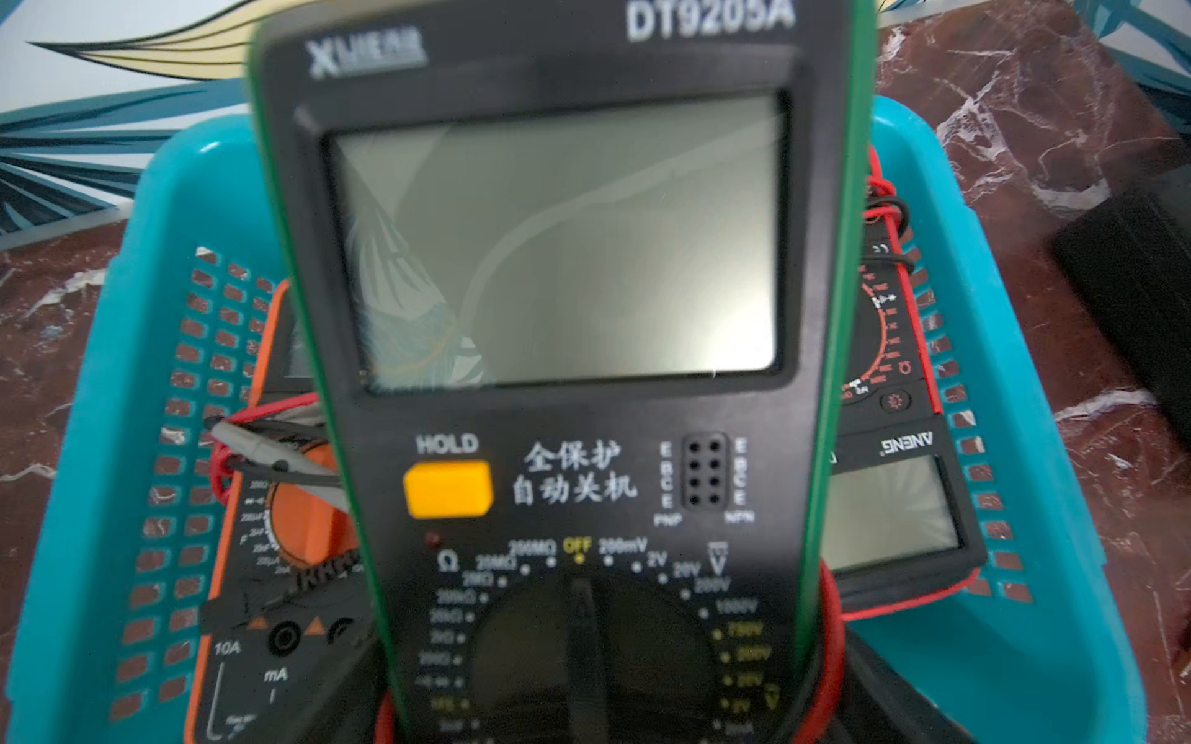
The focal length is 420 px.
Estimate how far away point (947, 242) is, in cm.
18.3
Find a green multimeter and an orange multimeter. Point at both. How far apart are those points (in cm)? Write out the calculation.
Green multimeter: at (568, 187), depth ~ 5.9 cm
Orange multimeter: at (287, 597), depth ~ 14.2 cm
Offset across the image ~ 14.1 cm
Depth offset = 14.2 - 5.9 = 8.3 cm
Distance = sqrt(offset across the image**2 + depth offset**2) = sqrt(14.1**2 + 8.3**2) = 16.4 cm
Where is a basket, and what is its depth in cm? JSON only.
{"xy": [1019, 655], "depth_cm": 15.8}
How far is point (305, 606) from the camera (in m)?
0.146
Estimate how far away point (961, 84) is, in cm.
35.2
